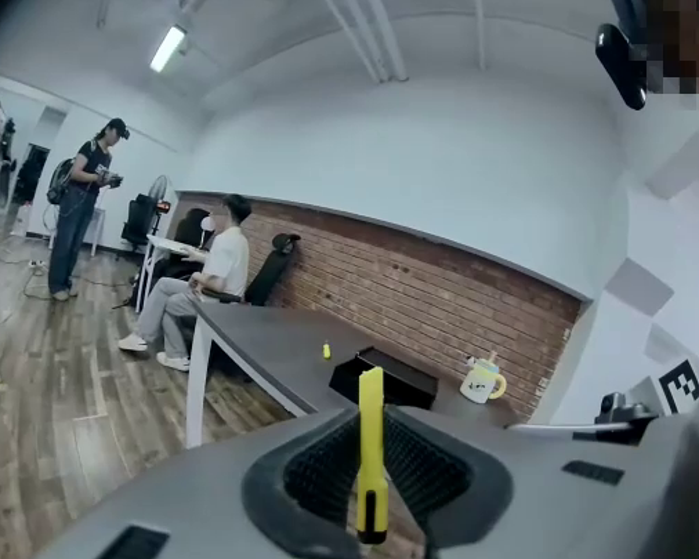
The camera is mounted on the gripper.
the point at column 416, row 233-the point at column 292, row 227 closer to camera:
The point at column 416, row 233.
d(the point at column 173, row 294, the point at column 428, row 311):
1.66 m.
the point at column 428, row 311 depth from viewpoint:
1.15 m.
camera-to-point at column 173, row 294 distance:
1.20 m.
